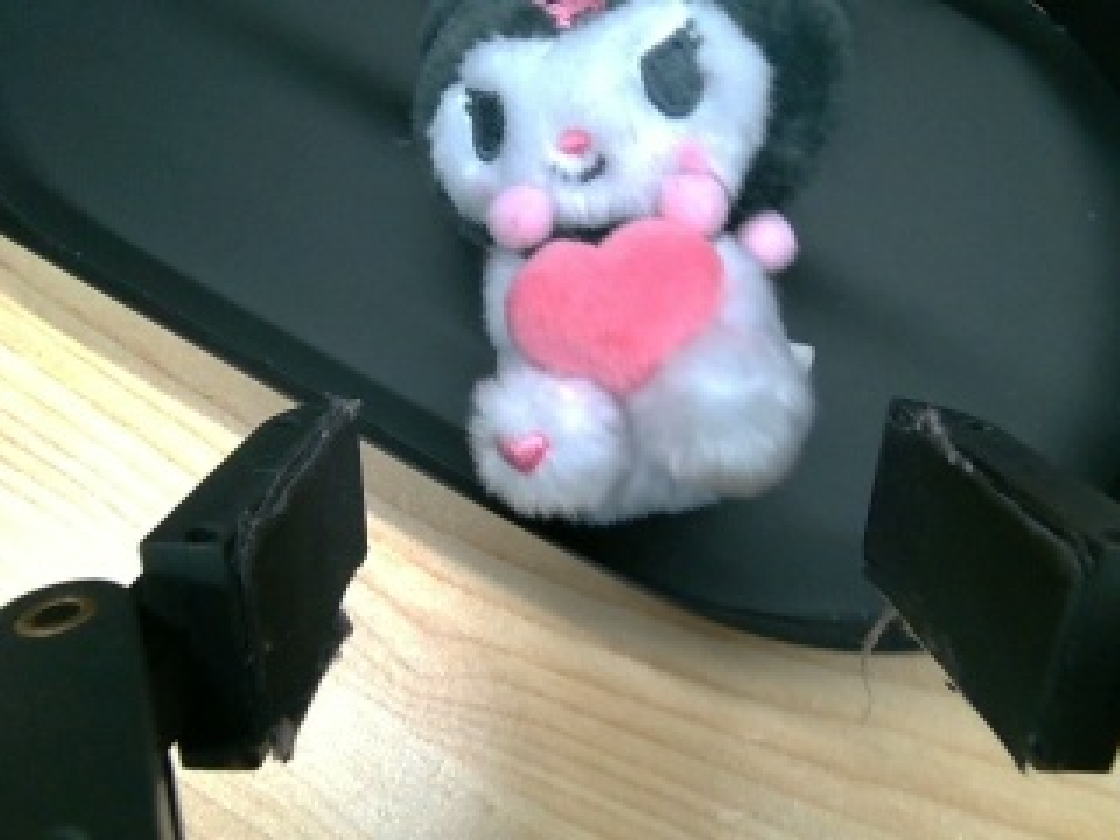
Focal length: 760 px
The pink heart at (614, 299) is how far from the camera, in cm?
The depth is 11.0 centimetres.
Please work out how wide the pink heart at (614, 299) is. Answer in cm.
Best guess: 2.9 centimetres.
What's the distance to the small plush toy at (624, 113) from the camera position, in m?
I'd say 0.116 metres.
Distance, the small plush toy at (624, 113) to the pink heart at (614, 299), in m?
About 0.030 metres apart.
